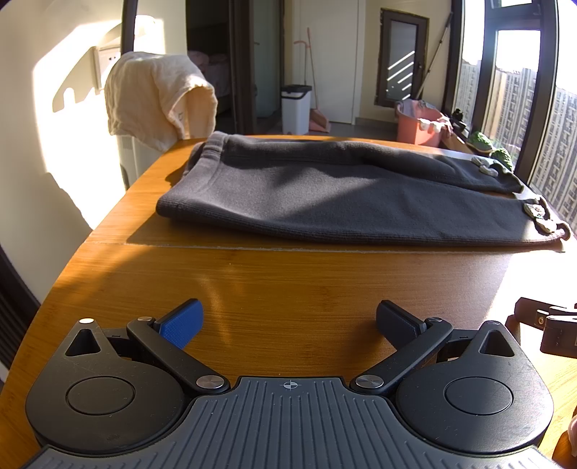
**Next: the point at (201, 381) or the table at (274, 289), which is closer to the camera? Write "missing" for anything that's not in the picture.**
the point at (201, 381)

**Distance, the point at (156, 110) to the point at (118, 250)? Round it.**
26 cm

